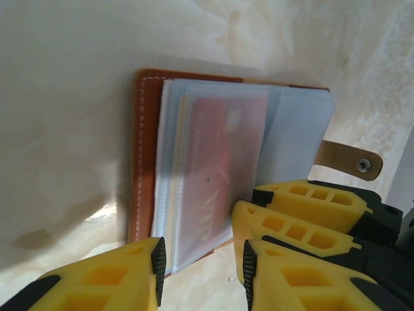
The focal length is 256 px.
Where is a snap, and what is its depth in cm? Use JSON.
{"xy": [346, 159], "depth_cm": 18.8}
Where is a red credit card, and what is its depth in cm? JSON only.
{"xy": [219, 149], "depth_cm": 12.2}
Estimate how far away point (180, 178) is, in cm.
11.1
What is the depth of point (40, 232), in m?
0.088
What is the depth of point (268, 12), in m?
0.129
